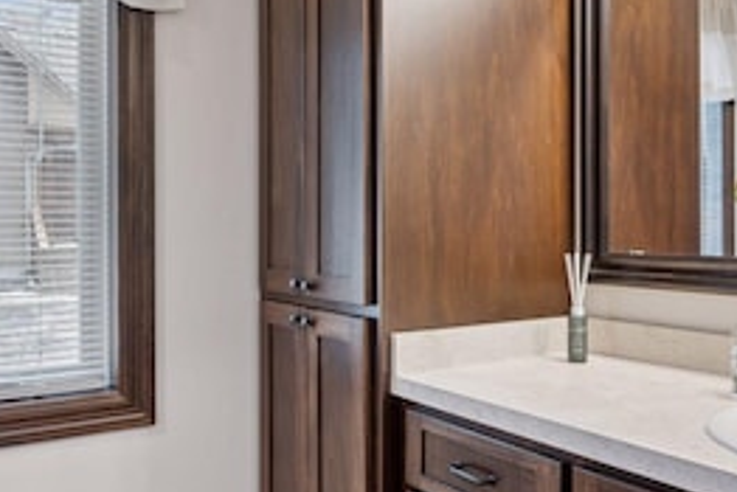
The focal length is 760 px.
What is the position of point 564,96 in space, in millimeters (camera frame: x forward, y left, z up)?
(1959, -514, 389)

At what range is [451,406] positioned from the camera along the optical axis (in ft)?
5.01

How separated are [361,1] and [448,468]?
3.34 ft

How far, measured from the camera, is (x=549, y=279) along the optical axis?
1.95m

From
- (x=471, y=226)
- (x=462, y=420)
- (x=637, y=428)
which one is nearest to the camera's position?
(x=637, y=428)

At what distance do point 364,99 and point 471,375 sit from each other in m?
0.66

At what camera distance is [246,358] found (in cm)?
222

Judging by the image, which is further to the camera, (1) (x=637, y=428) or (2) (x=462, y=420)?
(2) (x=462, y=420)

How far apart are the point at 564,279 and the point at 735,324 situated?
446mm

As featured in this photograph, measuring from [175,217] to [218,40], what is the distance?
1.68ft

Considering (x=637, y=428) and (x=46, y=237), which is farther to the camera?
(x=46, y=237)

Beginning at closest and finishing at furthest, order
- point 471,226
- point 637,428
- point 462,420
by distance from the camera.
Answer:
1. point 637,428
2. point 462,420
3. point 471,226

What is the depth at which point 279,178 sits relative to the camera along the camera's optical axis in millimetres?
2099

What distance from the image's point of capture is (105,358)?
2.06 meters

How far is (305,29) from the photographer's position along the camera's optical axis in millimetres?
1937

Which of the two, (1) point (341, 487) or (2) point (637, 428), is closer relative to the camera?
(2) point (637, 428)

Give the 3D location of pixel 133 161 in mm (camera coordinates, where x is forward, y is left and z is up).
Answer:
(2024, 610, 222)

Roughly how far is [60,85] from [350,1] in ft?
2.59

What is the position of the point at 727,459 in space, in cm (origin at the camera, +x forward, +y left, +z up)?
(107, -51, -30)

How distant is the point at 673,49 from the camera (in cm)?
182

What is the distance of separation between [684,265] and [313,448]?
3.27 ft

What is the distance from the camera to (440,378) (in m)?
1.66

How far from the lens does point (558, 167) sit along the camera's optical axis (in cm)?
195
